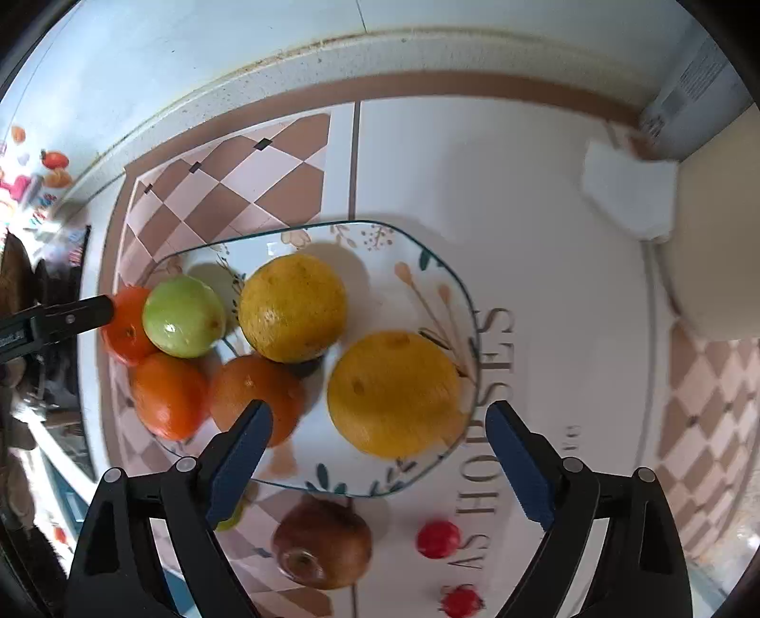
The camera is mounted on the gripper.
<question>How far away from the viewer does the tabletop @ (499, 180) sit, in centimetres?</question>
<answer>I'd estimate 17.1 centimetres.</answer>
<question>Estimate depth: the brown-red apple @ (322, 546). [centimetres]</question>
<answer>The brown-red apple @ (322, 546) sits about 12.8 centimetres away.</answer>
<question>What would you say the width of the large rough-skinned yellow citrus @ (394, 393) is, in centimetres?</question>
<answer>I'd say 5.8 centimetres.</answer>
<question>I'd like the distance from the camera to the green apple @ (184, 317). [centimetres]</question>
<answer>14.5 centimetres, roughly.</answer>
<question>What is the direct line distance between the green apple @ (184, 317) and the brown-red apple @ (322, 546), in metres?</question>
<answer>Close to 0.154 metres.</answer>
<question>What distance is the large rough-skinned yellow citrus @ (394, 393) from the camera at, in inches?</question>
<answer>I'd say 4.4 inches.</answer>
